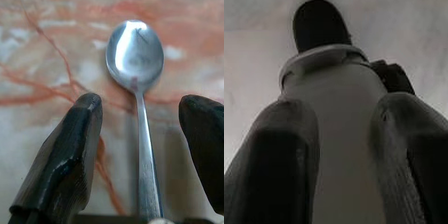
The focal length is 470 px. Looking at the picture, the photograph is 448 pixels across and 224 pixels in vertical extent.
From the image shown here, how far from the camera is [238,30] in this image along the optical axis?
611mm

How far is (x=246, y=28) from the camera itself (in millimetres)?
611

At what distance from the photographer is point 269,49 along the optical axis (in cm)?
62.0

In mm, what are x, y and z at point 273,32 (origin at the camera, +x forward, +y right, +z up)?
(614, -84, 107)

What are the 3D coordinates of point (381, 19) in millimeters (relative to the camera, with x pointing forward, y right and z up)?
(617, 60, 123)

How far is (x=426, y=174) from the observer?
0.226 feet

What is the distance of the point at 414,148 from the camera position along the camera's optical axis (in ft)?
0.241

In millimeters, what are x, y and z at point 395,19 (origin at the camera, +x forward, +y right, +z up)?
(618, 78, 123)

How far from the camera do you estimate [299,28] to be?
0.600 m

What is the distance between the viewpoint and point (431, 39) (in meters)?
0.627

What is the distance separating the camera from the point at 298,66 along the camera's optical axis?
33.8 cm

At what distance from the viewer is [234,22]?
0.608 m
